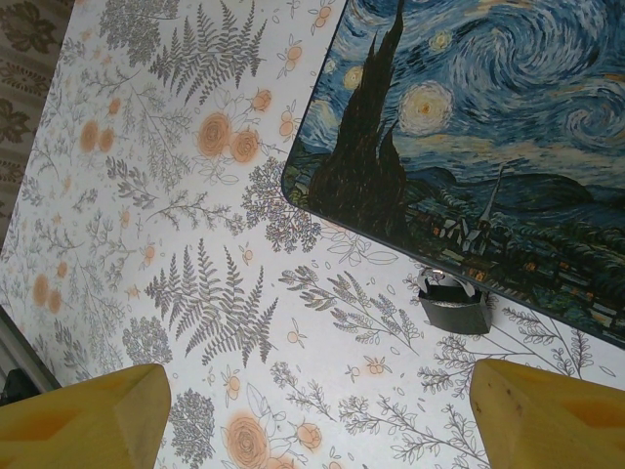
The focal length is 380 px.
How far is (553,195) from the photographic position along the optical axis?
0.434 ft

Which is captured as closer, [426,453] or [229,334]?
[426,453]

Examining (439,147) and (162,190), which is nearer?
(439,147)

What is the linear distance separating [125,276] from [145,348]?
0.254ft

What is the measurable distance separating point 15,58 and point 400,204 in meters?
0.654

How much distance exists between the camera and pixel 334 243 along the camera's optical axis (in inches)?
10.30

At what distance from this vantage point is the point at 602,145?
4.97 inches

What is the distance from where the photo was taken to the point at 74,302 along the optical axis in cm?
43.0

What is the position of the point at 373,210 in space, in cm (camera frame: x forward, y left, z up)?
(16.7, -2.5, 1.0)

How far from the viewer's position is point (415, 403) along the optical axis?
8.73 inches

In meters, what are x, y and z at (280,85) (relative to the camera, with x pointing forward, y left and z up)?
(0.302, 0.028, 0.118)

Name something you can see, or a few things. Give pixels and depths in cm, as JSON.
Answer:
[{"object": "Starry Night box", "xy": [488, 127], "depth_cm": 14.5}, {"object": "padlock", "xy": [455, 304], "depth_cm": 18.8}]

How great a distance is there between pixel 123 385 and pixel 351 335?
184 millimetres

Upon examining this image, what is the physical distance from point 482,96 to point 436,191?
0.041 metres

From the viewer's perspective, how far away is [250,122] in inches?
12.42

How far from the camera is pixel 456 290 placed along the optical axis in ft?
0.622

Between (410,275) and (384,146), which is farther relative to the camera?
(410,275)

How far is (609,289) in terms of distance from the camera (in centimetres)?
12.1
